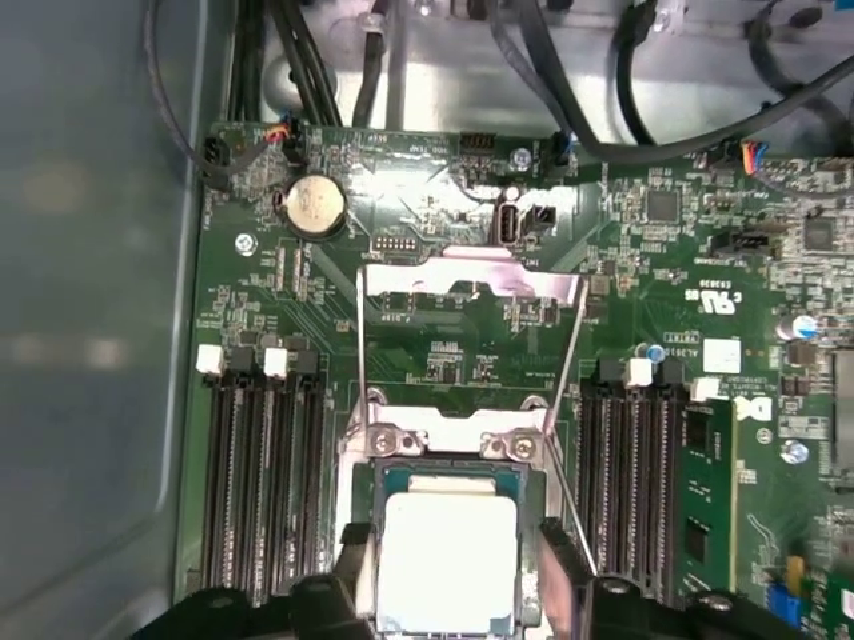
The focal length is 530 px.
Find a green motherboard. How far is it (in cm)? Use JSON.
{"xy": [698, 263], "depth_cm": 18.8}
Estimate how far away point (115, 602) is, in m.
0.145
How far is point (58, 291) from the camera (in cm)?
11.4
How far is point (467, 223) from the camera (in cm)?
18.6
